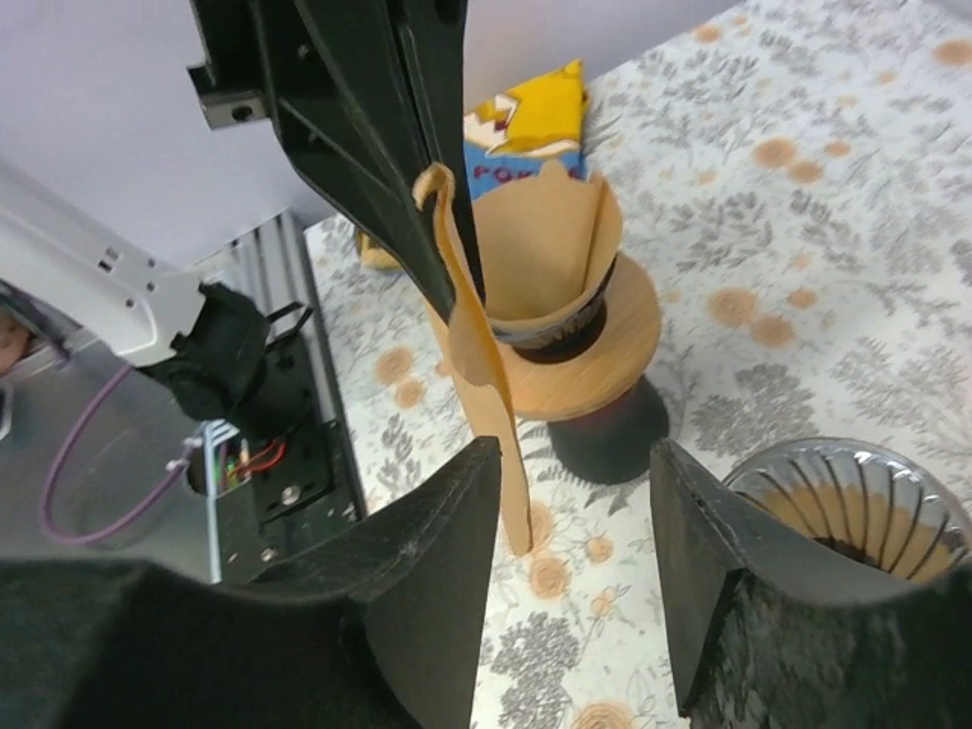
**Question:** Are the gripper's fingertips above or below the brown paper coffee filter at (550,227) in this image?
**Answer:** Below.

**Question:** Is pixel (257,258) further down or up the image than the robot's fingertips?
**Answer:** Up.

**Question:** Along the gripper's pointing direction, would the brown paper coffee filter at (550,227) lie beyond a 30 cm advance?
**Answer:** No.

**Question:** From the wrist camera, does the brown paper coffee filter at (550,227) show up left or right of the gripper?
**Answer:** Left.

